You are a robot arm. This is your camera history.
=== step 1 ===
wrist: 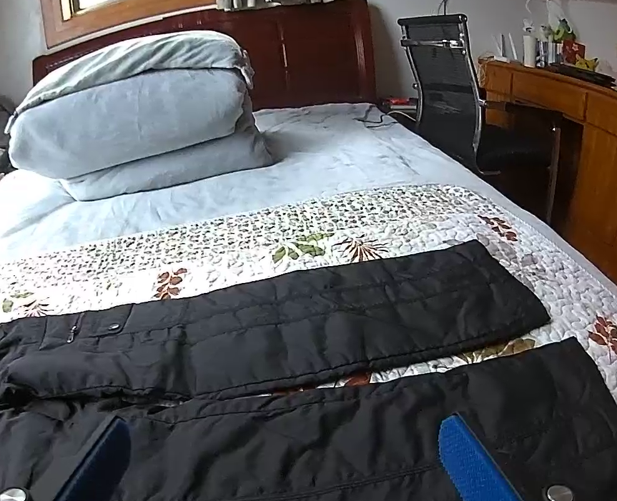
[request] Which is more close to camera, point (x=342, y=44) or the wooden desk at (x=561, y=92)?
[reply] The wooden desk at (x=561, y=92) sits closer.
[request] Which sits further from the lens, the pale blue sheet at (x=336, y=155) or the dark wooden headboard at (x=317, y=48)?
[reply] The dark wooden headboard is further away.
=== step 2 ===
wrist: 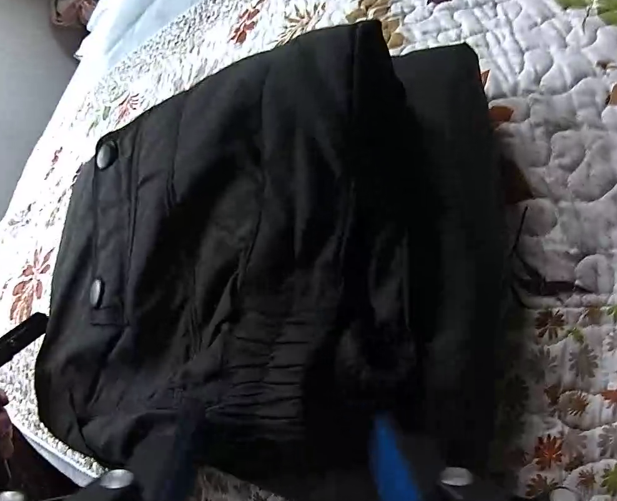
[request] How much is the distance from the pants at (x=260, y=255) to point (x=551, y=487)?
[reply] I'd say 0.5 ft.
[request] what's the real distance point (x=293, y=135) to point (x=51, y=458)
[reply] About 1.7 ft apart.
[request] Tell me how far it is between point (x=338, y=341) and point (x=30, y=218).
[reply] That's roughly 2.8 ft.
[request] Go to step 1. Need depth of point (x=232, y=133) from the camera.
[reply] 3.5 ft.
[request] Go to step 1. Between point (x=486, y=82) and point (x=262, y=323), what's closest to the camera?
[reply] Point (x=262, y=323).
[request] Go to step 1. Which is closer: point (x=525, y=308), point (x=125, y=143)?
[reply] That would be point (x=525, y=308).
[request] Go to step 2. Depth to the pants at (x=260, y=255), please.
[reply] I'd estimate 0.5 ft.
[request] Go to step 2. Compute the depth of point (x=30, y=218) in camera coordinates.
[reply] About 2.3 ft from the camera.
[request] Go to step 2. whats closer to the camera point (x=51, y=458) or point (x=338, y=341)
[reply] It looks like point (x=338, y=341) is nearer.
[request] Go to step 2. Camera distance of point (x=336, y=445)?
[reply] About 0.4 ft.
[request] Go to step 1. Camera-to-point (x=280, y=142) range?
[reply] It's 4.2 ft away.
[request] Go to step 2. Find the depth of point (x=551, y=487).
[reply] I'd estimate 0.4 ft.
